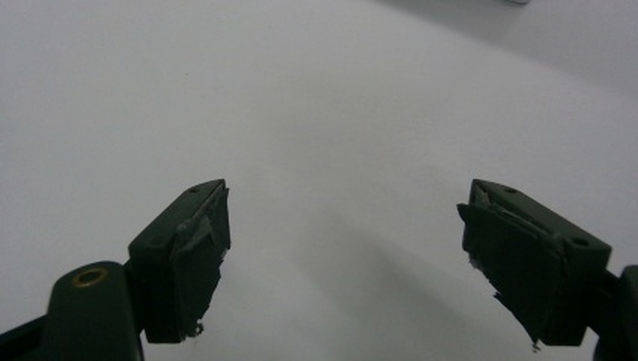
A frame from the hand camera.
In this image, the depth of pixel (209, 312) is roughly 12.8 centimetres.
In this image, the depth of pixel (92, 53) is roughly 19.4 centimetres.
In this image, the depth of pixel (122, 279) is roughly 6.3 centimetres.
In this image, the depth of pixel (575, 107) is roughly 16.8 centimetres.
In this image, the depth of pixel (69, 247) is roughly 14.1 centimetres.
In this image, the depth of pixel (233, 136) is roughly 16.5 centimetres.
